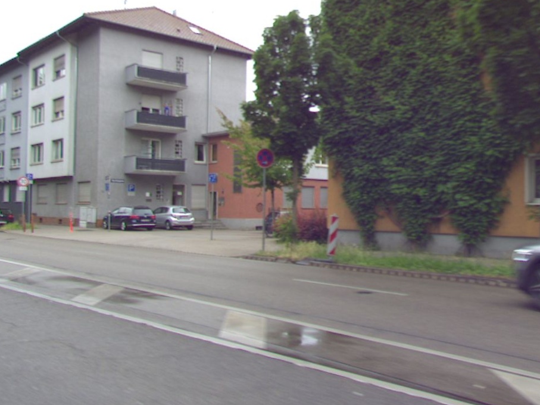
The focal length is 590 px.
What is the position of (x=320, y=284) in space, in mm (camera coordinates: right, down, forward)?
(1034, 1612, 12030)

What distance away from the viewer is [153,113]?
141 ft

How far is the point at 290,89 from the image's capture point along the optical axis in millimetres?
17363

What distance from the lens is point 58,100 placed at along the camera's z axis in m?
45.1

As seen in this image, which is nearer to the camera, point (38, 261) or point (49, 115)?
point (38, 261)

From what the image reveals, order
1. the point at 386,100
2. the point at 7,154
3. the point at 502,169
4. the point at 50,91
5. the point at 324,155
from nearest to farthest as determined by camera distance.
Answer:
the point at 502,169 < the point at 386,100 < the point at 324,155 < the point at 50,91 < the point at 7,154

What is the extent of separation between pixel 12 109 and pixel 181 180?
19.4 m

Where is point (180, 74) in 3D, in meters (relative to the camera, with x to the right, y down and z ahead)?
(-6.22, -8.93, 44.15)

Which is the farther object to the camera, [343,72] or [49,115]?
[49,115]

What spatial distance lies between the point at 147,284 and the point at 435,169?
9.72 m

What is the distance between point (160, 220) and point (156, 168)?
3837 millimetres

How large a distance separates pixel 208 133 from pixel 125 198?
303 inches

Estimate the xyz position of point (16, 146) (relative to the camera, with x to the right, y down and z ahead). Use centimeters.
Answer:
(-2047, -454, 5290)

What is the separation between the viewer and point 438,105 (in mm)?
17967

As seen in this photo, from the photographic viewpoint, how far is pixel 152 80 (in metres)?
41.2

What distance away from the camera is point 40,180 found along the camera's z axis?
48.1 meters

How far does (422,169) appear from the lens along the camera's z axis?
18.2 metres

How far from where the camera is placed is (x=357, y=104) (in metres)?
20.2

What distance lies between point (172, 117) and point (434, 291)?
34914mm

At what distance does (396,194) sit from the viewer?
18150mm

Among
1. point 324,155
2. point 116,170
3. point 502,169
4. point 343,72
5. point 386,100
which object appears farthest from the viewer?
point 116,170

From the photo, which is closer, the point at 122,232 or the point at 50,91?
the point at 122,232

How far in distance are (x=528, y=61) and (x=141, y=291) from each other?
8.27 metres
